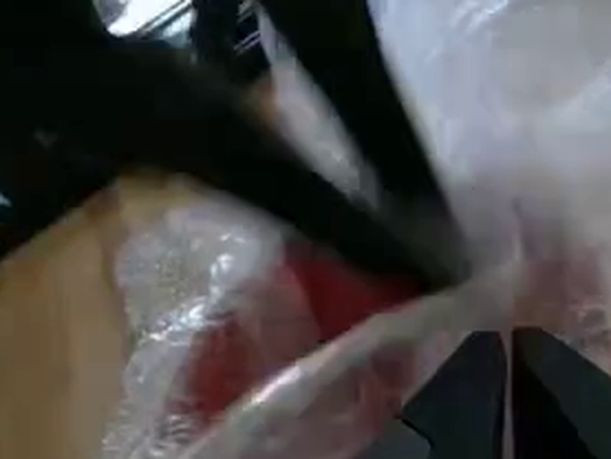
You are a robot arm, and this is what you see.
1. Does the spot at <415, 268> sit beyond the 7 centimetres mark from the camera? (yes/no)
Yes
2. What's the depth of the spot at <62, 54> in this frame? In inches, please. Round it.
Approximately 4 inches
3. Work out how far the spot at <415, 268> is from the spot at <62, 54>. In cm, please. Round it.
Approximately 6 centimetres
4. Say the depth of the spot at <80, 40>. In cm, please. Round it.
Approximately 11 centimetres
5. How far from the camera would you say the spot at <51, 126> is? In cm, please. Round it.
Approximately 11 centimetres
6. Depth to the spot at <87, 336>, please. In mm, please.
Approximately 359 millimetres
